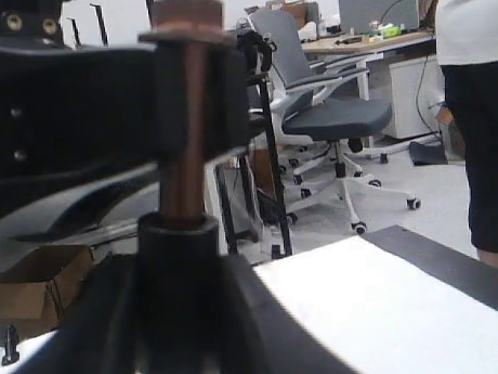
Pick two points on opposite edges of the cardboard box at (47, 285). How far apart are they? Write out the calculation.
True span ≈ 42.9 cm
Edge pixels: (0, 320), (91, 254)
Span in the image = √((91 − 0)² + (320 − 254)²) = 112 px
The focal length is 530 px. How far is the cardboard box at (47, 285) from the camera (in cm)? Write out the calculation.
Distance = focal length × true span / span in the image = 530 × 42.9 / 112 = 203.0 cm
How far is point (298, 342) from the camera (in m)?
0.082
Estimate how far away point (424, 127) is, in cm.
354.6
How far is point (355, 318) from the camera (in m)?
0.607
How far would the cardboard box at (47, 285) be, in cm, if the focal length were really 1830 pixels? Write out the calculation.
Distance = focal length × true span / span in the image = 1830 × 42.9 / 112 = 701.0 cm
